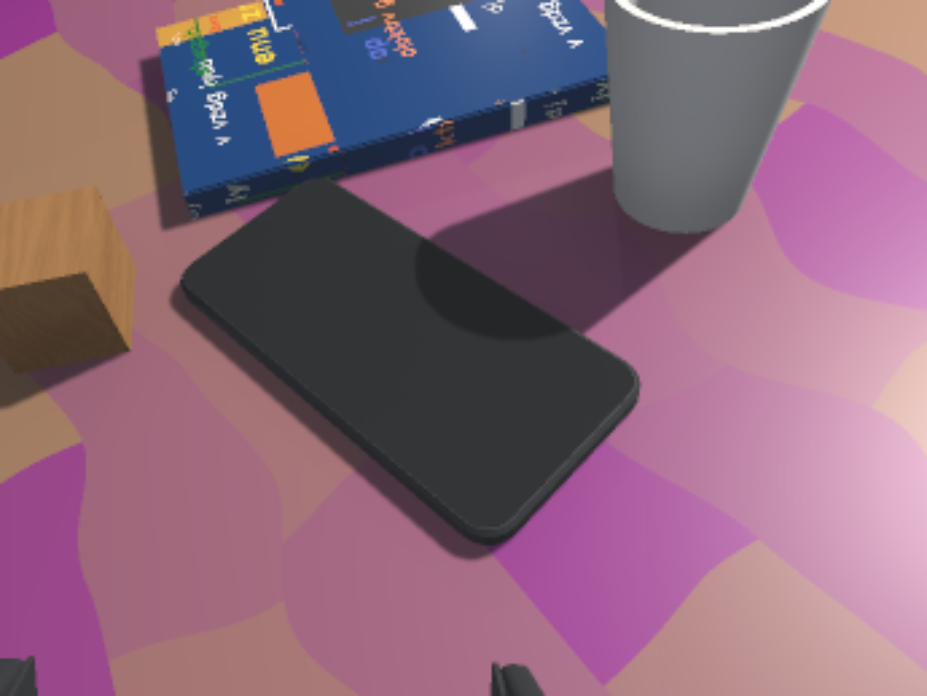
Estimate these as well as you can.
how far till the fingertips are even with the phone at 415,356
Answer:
167 millimetres ahead.
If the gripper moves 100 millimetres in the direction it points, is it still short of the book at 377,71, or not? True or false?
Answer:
true
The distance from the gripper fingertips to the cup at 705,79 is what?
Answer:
My estimate: 212 millimetres.
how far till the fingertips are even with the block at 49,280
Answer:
That'd be 173 millimetres.
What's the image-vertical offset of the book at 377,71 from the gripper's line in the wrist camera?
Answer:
That's 85 millimetres up, gripper frame.
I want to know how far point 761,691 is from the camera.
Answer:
209 millimetres.
